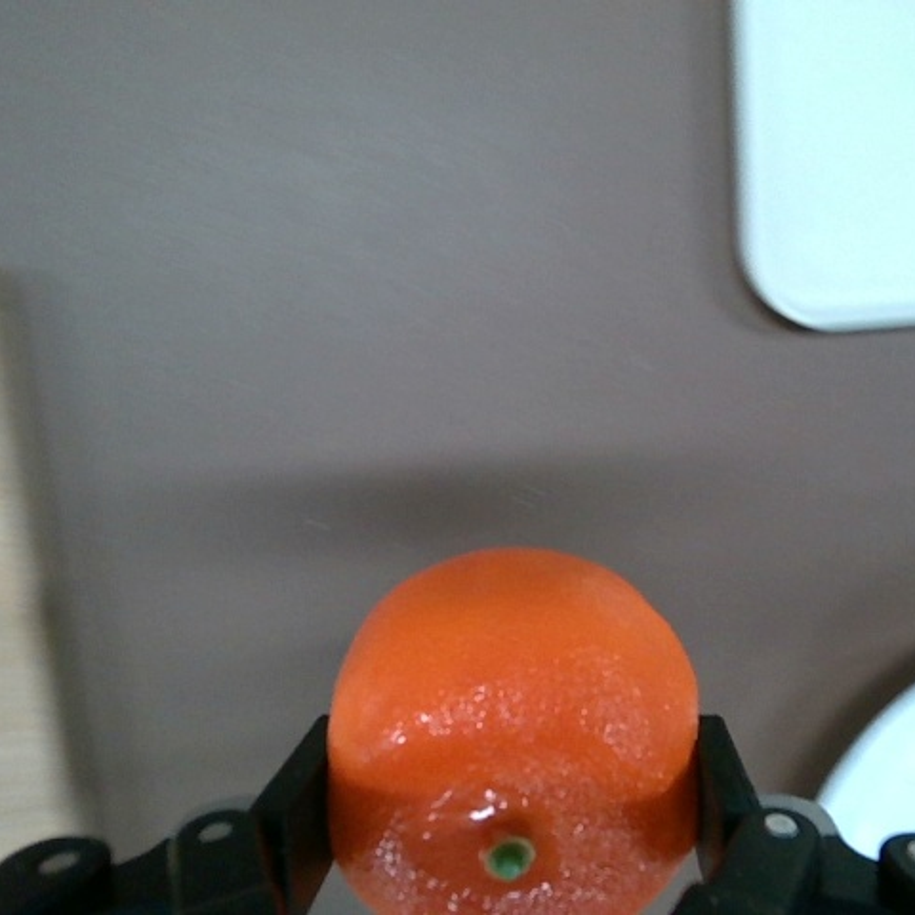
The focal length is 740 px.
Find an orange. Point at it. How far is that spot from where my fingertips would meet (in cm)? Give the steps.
Where the fingertips would meet: pixel (520, 744), depth ≈ 16.4 cm
Orange: pixel (511, 732), depth ≈ 12.1 cm
Ahead = object depth − fingertip depth = 12.1 − 16.4 = -4.3 cm
Right of the fingertips ≈ 0.1 cm
Down from the fingertips ≈ -1.9 cm
Straight-line distance = √(ahead² + right² + down²) = √((-4.3)² + 0.1² + (-1.9)²) = 4.7 cm
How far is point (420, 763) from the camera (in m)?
0.120
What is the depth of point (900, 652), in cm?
33.5
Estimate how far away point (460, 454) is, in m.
0.278
